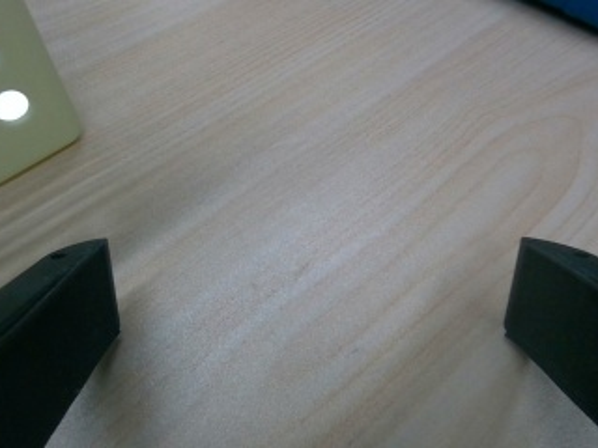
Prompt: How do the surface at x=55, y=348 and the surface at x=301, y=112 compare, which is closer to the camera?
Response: the surface at x=55, y=348

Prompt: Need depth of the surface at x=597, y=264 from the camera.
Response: about 7.3 cm

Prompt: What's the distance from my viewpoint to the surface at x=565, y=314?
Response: about 7.3 cm

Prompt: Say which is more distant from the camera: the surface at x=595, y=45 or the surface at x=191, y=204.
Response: the surface at x=595, y=45

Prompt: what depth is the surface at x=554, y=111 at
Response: about 13.9 cm

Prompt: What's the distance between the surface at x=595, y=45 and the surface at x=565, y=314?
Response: about 13.7 cm

